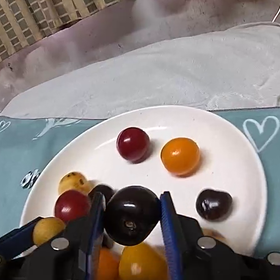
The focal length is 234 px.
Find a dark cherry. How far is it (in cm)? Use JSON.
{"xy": [131, 215], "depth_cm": 11.1}
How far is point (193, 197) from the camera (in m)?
0.216
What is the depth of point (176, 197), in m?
0.224
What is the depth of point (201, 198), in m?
0.186
